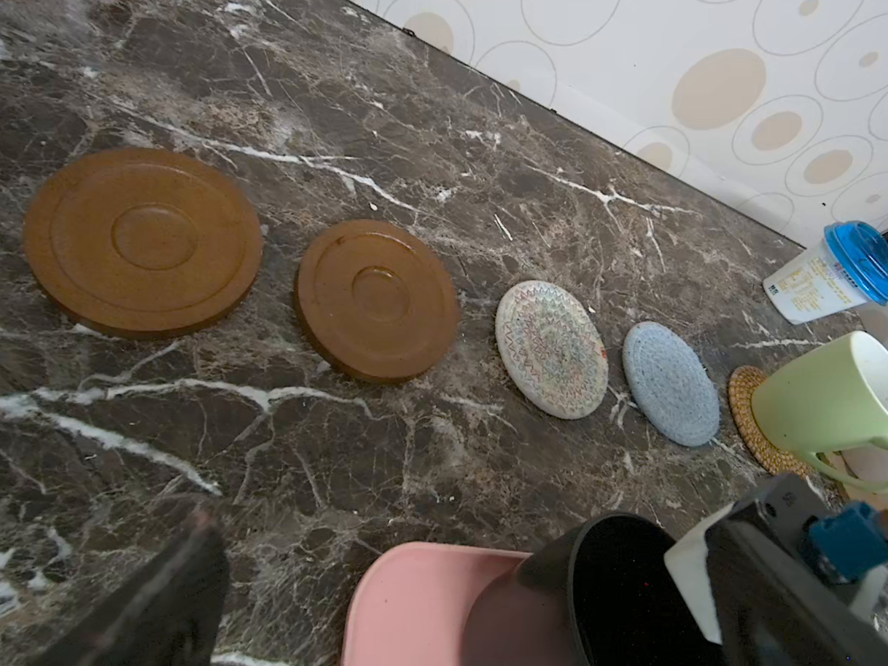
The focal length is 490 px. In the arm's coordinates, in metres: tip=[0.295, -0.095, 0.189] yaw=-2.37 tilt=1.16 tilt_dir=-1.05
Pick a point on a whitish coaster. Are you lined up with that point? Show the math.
Whitish coaster: at (553, 347)
Going straight down, the gripper lands at: (273, 614)
Offset right in the image ≈ 0.172 m
Offset up in the image ≈ 0.166 m
Image right, in the arm's axes = (cos(yaw), sin(yaw)) = (cos(-2.37), sin(-2.37)) = (-0.717, -0.697)
Image up, in the arm's axes = (-sin(yaw), cos(yaw)) = (0.697, -0.717)
Move = offset right × image right + offset up × image up = 0.172 × (-0.717, -0.697) + 0.166 × (0.697, -0.717) = (-0.008, -0.239) m
Goal = tip + move = (0.295, -0.095) + (-0.008, -0.239) = (0.287, -0.334) m
Distance to move = √((-0.008)² + (-0.239)²) = 0.239 m
Lined up (within 0.02 m)? 0.239 ≥ 0.02, so no
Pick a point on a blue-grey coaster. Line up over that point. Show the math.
Blue-grey coaster: at (670, 382)
Going straight down, the gripper lands at: (273, 614)
Offset right in the image ≈ 0.298 m
Offset up in the image ≈ 0.166 m
Image right, in the arm's axes = (cos(yaw), sin(yaw)) = (cos(-2.37), sin(-2.37)) = (-0.717, -0.697)
Image up, in the arm's axes = (-sin(yaw), cos(yaw)) = (0.697, -0.717)
Move = offset right × image right + offset up × image up = 0.298 × (-0.717, -0.697) + 0.166 × (0.697, -0.717) = (-0.098, -0.327) m
Goal = tip + move = (0.295, -0.095) + (-0.098, -0.327) = (0.197, -0.422) m
Distance to move = √((-0.098)² + (-0.327)²) = 0.341 m
Lined up before moving (within 0.02 m)? 0.341 ≥ 0.02, so no
